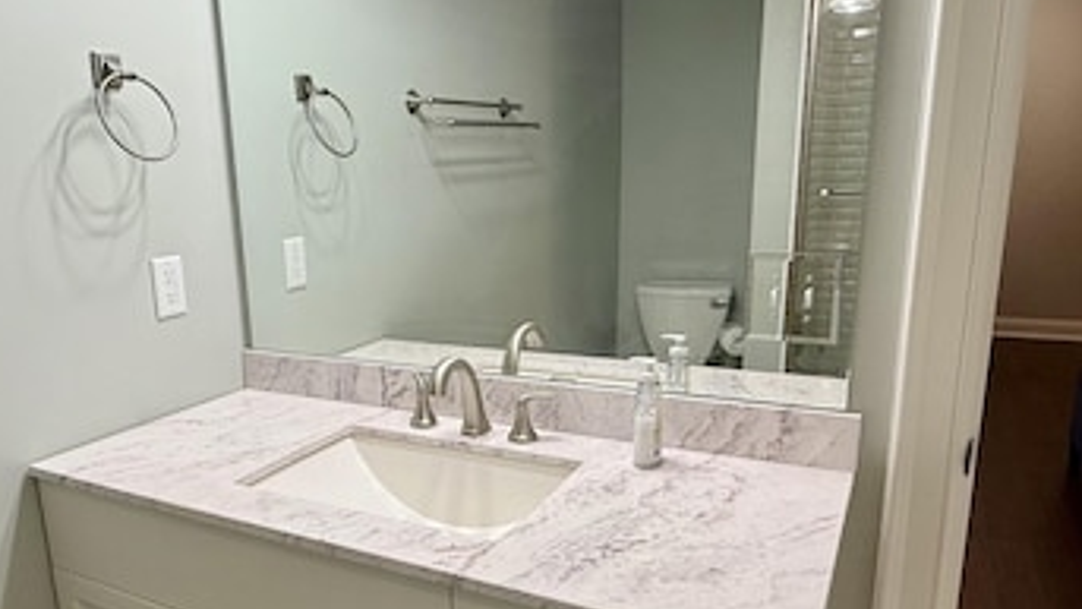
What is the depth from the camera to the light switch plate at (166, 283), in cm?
172.4
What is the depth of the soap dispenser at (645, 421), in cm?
136.9
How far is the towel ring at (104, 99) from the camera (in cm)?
153.3
